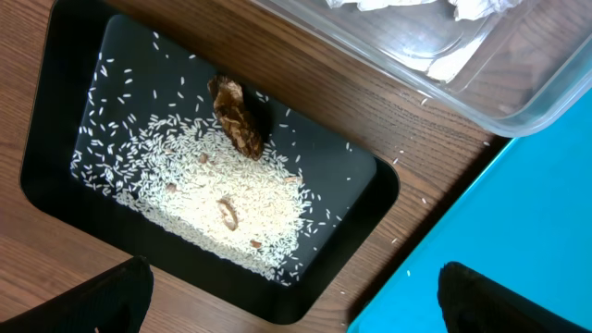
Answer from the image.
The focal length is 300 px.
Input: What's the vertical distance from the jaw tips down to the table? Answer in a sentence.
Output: The drop is 17 cm.
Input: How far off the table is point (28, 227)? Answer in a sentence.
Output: It's 0 cm up.
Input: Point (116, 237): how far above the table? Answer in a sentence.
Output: Its height is 3 cm.
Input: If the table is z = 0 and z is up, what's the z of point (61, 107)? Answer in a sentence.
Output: Its height is 2 cm.
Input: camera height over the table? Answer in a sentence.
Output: It's 25 cm up.
